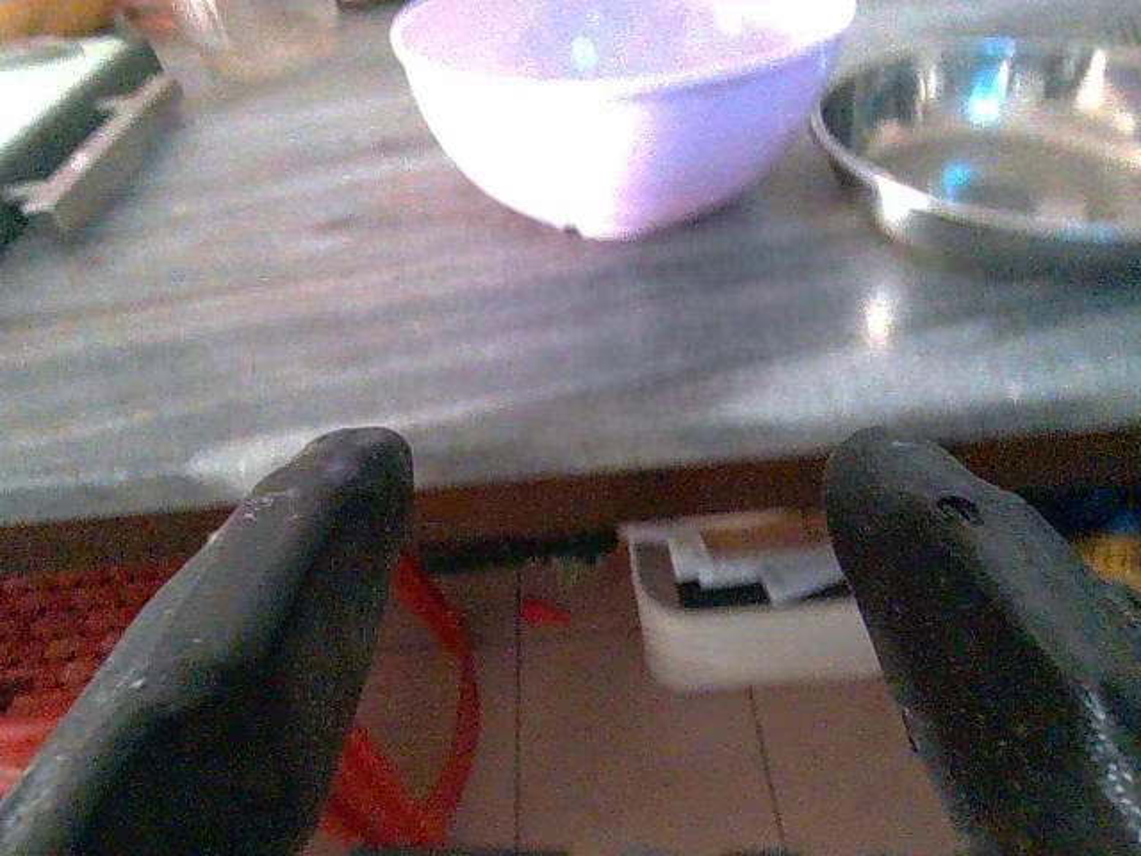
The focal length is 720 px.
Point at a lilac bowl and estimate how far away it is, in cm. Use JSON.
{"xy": [614, 98], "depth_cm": 17.1}
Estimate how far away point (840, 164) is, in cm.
21.2
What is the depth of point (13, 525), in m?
0.188
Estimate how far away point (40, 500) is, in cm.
18.3
